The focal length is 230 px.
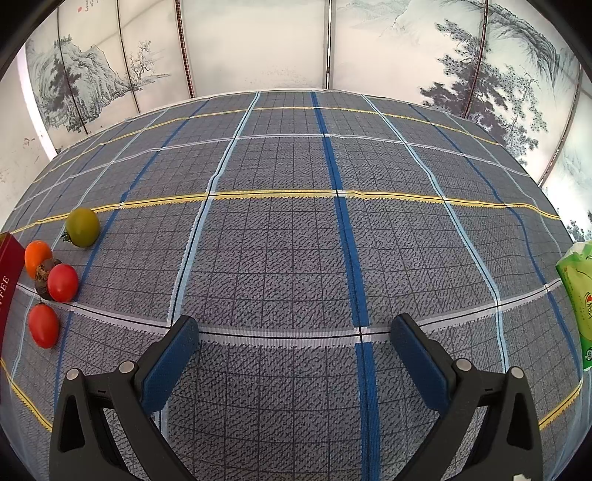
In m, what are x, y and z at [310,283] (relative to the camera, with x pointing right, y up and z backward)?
(0.009, -0.018, -0.128)

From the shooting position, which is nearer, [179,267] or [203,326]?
[203,326]

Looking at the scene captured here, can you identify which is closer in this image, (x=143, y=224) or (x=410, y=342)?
(x=410, y=342)

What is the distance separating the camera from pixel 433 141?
25.0 centimetres

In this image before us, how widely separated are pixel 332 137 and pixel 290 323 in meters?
0.210

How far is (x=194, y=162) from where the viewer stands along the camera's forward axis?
8.21 inches

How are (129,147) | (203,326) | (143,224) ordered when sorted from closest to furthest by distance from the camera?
(203,326)
(143,224)
(129,147)

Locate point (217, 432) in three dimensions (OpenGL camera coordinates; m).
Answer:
(-0.037, -0.086, -0.079)

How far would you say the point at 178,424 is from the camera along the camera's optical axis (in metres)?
0.079

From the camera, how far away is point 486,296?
115mm

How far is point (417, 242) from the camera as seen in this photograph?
0.144 m

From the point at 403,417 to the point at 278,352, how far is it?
0.072 m

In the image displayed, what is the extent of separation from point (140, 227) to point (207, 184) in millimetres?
69

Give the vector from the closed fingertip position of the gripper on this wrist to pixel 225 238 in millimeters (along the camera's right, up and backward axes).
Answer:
(-47, 45, -18)

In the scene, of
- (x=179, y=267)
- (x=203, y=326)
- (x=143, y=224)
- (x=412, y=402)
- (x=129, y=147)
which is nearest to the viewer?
(x=412, y=402)

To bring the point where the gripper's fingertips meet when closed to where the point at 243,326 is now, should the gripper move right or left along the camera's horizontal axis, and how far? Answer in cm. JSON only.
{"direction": "left", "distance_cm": 2.8}

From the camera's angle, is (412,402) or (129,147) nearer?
(412,402)

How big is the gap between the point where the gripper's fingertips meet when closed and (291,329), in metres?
0.018

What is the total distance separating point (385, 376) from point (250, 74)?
2.798 ft

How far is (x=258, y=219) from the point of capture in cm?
15.7

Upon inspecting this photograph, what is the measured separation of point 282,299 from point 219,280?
40 millimetres

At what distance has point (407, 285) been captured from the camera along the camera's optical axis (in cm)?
12.5

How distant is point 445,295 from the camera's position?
119 mm

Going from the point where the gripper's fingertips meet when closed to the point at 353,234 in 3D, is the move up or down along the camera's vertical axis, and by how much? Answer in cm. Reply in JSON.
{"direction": "up", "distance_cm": 4.8}

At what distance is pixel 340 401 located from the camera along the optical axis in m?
0.089

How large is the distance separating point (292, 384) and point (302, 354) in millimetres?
16

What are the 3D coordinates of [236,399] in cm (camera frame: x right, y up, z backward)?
(-2.8, -7.1, -9.0)
